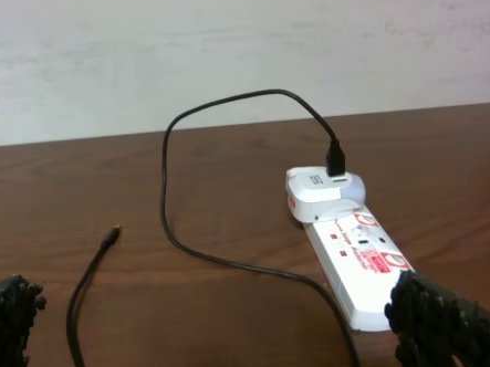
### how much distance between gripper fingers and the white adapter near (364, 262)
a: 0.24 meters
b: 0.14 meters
a

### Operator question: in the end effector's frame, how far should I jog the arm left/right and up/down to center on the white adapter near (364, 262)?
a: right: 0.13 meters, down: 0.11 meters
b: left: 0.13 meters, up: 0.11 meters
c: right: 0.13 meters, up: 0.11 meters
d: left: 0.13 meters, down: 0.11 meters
a

